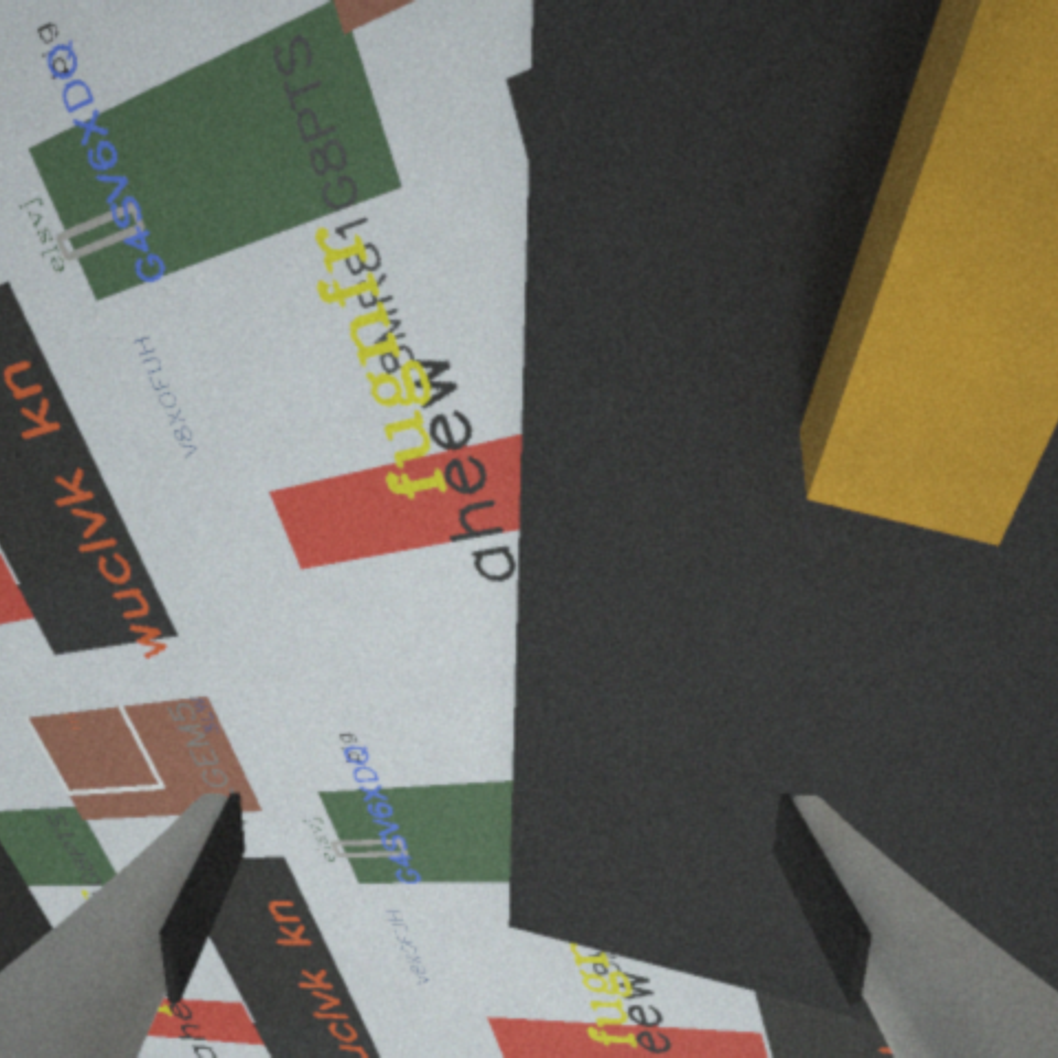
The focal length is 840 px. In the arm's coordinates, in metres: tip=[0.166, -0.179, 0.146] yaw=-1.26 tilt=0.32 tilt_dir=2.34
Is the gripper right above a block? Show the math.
Block: pixel (997, 252)
Going straight down, the gripper lands at: (640, 480)
Gap right in the image ≈ 0.070 m
Gap up in the image ≈ 0.074 m
Image right, in the arm's axes = (cos(yaw), sin(yaw)) = (cos(-1.26), sin(-1.26)) = (0.306, -0.952)
Image up, in the arm's axes = (-sin(yaw), cos(yaw)) = (0.952, 0.306)
Move = gap right × image right + gap up × image up = 0.070 × (0.306, -0.952) + 0.074 × (0.952, 0.306) = (0.092, -0.044) m
New position = tip + move = (0.166, -0.179) + (0.092, -0.044) = (0.258, -0.223) m
Length of the move = √(0.092² + (-0.044)²) = 0.102 m
Lined up (within 0.02 m)? 0.102 ≥ 0.02, so no
